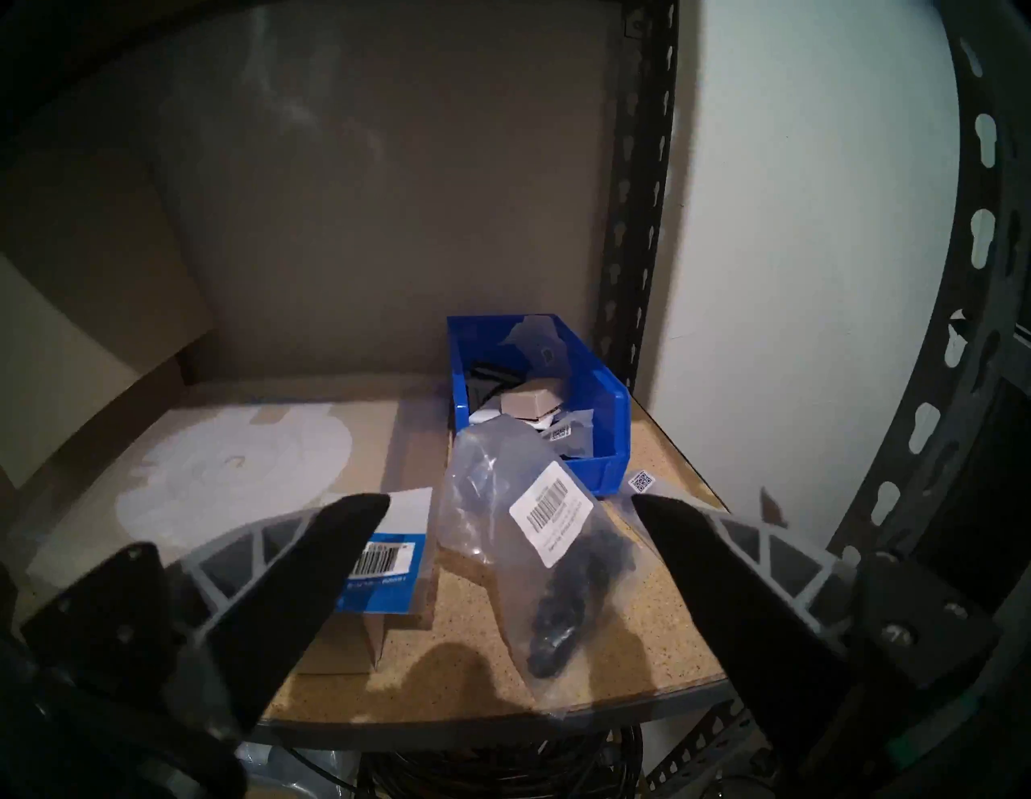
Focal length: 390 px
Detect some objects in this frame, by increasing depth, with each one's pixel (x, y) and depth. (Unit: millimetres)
blue and white package: [384, 578]; 134 mm
clear plastic bag: [556, 557]; 160 mm
cardboard box: [226, 457]; 209 mm
clear plastic bag: [636, 481]; 245 mm
clear plastic bag: [571, 435]; 256 mm
blue plastic bin: [592, 385]; 271 mm
small beige box: [535, 398]; 287 mm
clear plastic bag: [537, 337]; 334 mm
black cable coil: [606, 764]; 345 mm

